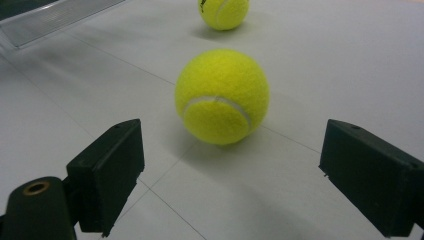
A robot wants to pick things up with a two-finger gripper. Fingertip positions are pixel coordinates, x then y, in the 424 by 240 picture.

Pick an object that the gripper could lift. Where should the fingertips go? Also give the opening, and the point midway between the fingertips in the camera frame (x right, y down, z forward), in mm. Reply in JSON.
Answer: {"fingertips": [[162, 105], [282, 97]], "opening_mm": 84, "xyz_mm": [6, -12, 151]}

